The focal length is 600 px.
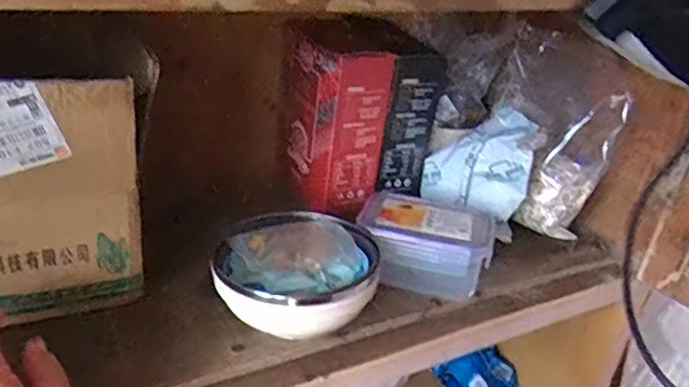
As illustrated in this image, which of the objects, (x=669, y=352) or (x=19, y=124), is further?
(x=669, y=352)

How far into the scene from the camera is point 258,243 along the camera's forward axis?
0.524 meters

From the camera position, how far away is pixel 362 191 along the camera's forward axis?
701mm

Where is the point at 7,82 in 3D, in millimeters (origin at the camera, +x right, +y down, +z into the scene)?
(-213, -70, 378)

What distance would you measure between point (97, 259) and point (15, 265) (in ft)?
0.193

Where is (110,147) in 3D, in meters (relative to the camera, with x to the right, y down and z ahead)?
(-0.170, -0.033, 0.435)

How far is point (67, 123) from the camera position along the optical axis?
1.357 ft

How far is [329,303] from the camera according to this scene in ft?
1.547

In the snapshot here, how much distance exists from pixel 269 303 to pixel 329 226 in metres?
0.116

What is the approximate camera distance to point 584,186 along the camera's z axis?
0.672 metres

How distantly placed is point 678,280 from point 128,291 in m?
0.532

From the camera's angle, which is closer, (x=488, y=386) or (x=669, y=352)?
(x=488, y=386)

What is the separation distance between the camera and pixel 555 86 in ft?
2.334

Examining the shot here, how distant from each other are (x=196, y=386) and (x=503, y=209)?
391 millimetres

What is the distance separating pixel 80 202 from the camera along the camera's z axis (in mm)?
458

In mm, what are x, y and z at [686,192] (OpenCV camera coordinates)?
(354, -1, 619)

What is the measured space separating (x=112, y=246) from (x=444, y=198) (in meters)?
0.369

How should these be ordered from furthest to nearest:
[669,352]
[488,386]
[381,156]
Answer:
[669,352], [488,386], [381,156]

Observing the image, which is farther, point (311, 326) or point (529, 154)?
point (529, 154)

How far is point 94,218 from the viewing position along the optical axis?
18.49 inches

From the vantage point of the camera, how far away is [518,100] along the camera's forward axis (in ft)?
2.509

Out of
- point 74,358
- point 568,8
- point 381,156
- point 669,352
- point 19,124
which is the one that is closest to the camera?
point 19,124

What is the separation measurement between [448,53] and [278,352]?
17.26 inches
